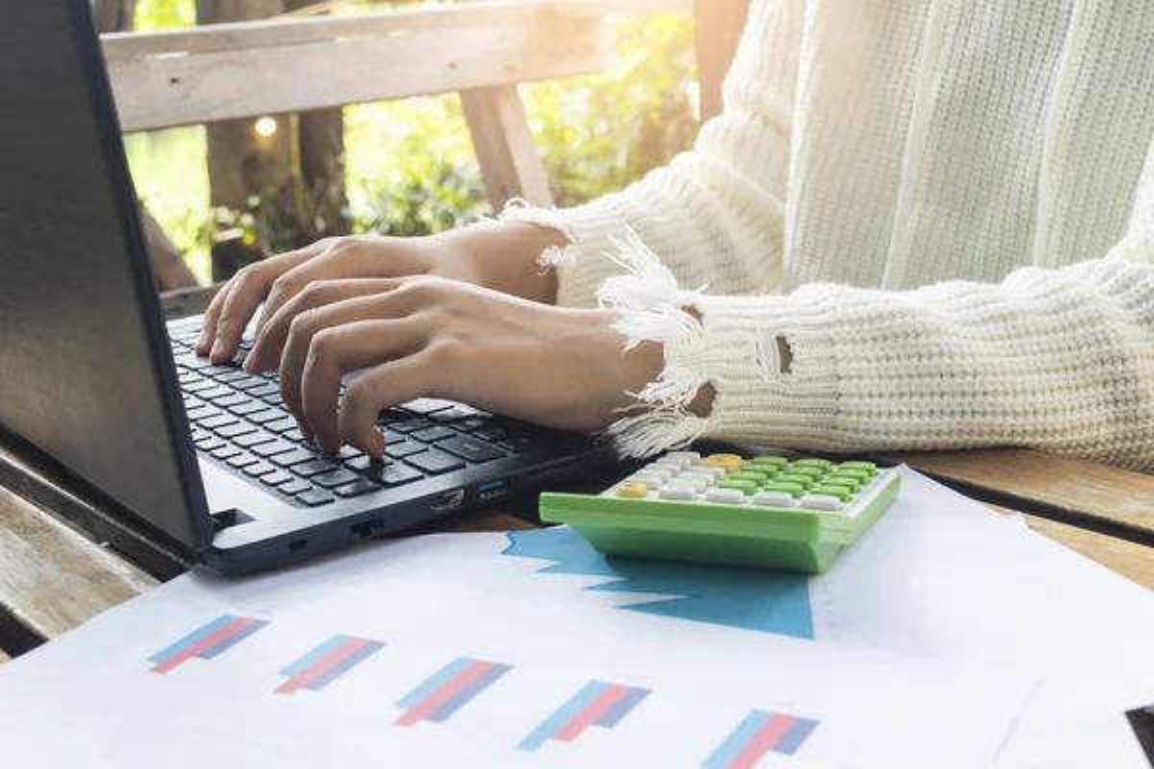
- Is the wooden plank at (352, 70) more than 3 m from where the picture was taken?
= No
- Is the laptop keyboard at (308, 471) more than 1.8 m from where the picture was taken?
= No
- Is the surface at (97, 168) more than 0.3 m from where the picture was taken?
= Yes
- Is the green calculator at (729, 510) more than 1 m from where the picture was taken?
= No
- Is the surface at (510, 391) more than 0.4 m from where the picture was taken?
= Yes
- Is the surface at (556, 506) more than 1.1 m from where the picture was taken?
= No
